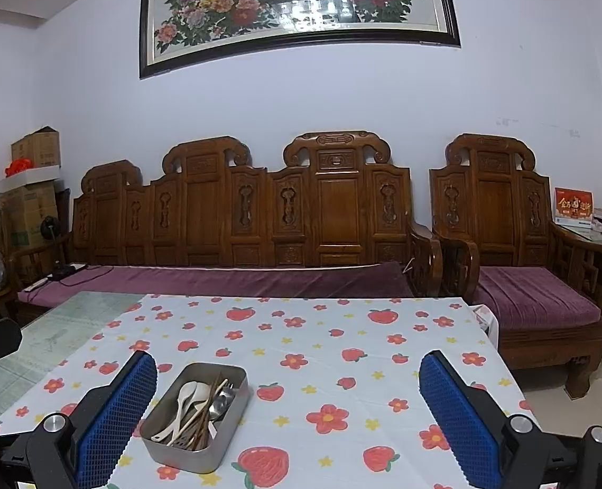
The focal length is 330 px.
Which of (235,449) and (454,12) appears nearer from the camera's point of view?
(235,449)

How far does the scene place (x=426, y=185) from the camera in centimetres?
152.9

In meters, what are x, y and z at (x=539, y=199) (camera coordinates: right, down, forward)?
(1.241, -0.254, 1.354)

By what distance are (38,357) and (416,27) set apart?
2.045 meters

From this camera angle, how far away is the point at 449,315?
2.571 ft

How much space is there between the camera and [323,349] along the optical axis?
26.98 inches

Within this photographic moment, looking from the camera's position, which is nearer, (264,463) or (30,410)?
(264,463)

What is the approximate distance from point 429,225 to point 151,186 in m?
1.548

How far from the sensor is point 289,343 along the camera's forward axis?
2.352 ft

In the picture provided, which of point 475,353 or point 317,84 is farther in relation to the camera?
point 317,84

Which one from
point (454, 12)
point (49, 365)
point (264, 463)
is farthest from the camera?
point (454, 12)

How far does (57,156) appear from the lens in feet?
6.025

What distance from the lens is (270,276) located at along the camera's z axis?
1446 millimetres

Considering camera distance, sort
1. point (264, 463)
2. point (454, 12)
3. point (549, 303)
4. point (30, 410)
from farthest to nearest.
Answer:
point (454, 12)
point (549, 303)
point (30, 410)
point (264, 463)

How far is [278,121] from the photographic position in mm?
1587

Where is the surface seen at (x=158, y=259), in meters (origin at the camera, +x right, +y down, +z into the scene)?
(-0.806, 0.077, 1.727)

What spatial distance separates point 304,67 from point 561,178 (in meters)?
1.502

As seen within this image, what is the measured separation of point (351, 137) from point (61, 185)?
2.043 metres

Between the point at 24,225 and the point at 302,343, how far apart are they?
6.458ft

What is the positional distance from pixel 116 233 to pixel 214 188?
727 mm

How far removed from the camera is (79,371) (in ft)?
1.912

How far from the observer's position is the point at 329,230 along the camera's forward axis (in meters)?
1.565

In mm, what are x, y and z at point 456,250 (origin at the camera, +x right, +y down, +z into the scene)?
(552, 14, 1061)
